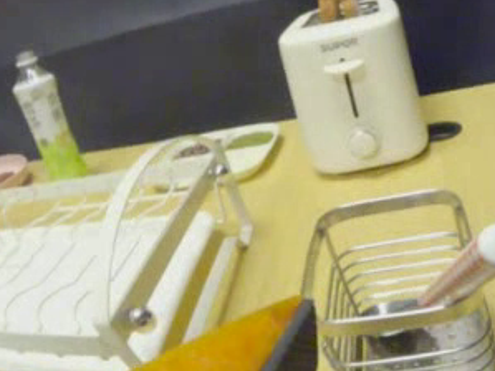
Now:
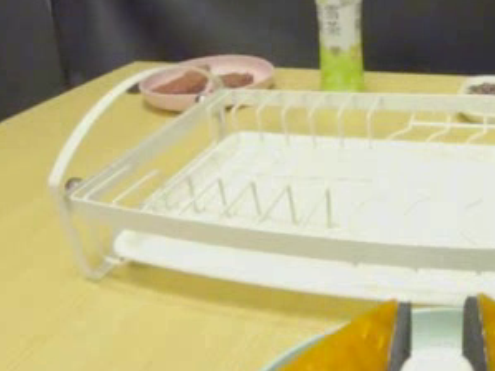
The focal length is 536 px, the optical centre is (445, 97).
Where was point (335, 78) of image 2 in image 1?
[51, 167]
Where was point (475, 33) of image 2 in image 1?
[207, 87]
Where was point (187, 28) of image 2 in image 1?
out of view
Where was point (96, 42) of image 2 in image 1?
out of view
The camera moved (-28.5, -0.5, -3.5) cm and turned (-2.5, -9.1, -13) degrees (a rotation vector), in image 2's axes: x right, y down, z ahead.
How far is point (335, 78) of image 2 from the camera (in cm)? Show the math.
Match in image 1: (51, 167)
Lens distortion: too large to triangulate
Estimated depth ≈ 65.8 cm
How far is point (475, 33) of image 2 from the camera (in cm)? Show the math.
Match in image 1: (207, 87)
Lens distortion: too large to triangulate
Estimated depth ≈ 87.9 cm
